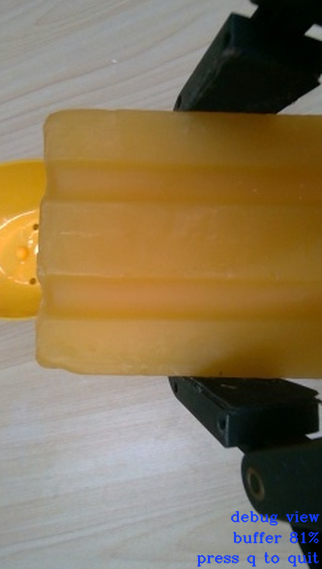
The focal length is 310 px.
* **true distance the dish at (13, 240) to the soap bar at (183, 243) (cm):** 14
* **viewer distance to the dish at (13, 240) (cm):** 17
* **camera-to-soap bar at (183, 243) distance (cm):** 7
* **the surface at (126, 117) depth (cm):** 8
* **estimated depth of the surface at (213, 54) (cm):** 7
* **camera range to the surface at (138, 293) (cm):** 7
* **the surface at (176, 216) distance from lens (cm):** 7
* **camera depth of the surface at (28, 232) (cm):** 17
